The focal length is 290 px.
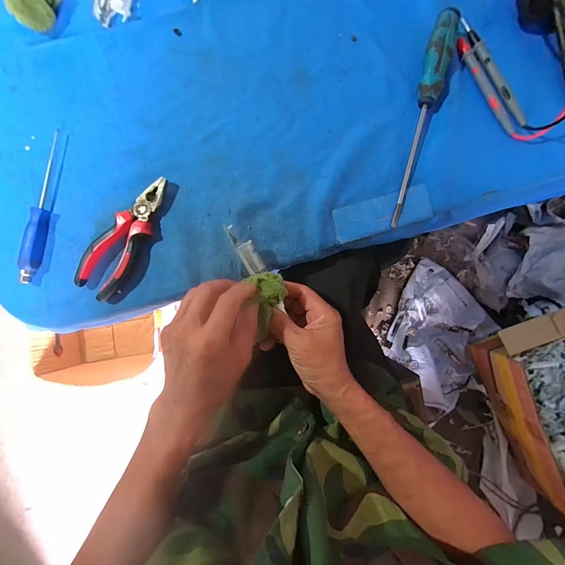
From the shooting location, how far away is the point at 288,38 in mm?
372

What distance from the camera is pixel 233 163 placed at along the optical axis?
365 millimetres

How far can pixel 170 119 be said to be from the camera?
14.63 inches

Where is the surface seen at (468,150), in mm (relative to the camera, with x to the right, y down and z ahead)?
(224, -159, 355)

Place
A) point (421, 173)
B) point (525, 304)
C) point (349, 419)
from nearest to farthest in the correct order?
point (349, 419), point (421, 173), point (525, 304)

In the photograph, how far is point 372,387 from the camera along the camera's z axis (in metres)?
0.417

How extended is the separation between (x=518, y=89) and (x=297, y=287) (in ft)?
1.178

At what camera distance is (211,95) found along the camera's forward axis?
1.217 feet

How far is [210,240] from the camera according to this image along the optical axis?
0.355m

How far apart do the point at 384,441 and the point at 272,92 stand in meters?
0.425

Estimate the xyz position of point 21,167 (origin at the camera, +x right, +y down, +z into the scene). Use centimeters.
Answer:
(-33.4, -14.8, 37.4)

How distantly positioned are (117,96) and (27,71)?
5.15 inches

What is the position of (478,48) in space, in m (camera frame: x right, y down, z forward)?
(0.236, -0.282, 0.354)

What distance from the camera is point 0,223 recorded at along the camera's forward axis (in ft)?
1.220

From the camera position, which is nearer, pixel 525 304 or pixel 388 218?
pixel 388 218

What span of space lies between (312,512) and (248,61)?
0.493m

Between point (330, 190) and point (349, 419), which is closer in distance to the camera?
point (349, 419)

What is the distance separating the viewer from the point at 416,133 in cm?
34.9

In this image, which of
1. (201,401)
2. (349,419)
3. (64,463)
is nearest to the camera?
(201,401)

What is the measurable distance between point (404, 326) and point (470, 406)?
299mm

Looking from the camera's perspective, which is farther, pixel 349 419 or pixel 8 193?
pixel 8 193

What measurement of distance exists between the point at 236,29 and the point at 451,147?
1.016 ft

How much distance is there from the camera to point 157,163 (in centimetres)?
37.0
